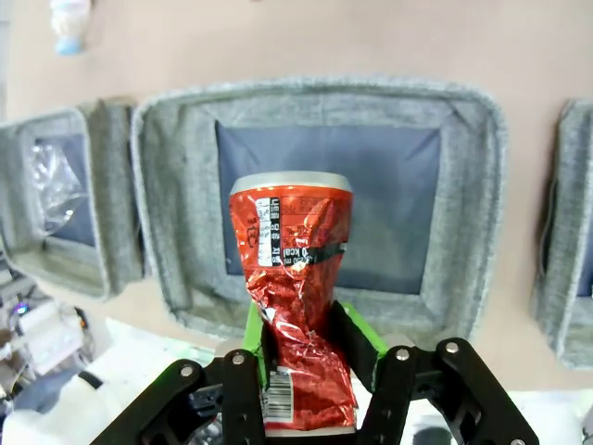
Question: Find the distance between the surface at (x=96, y=349) and the camera. Roughly is fine.
Answer: Approximately 2.13 m

Question: What distance separates the crushed red drink can at (x=294, y=287) from the camera? Roughly is fine.
Answer: Approximately 0.12 m

Question: The surface at (x=21, y=358) from the crushed red drink can at (x=294, y=287), distance? Roughly is fine.
Answer: Approximately 2.63 m

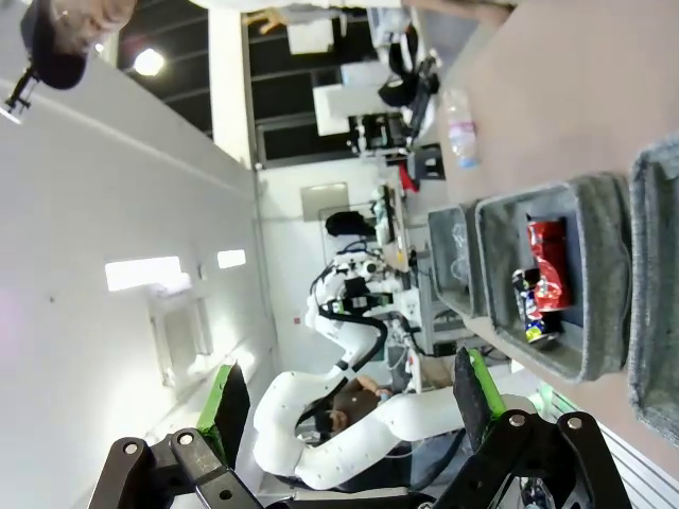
Question: Find the distance between the surface at (x=80, y=115) and the camera. Roughly is fine.
Answer: Approximately 1.89 m

Question: What distance separates the baskets at (x=594, y=212) from the camera? Roughly is fine.
Answer: Approximately 0.33 m

Question: The baskets at (x=594, y=212) from the surface at (x=456, y=125), distance? Roughly is fine.
Answer: Approximately 0.48 m

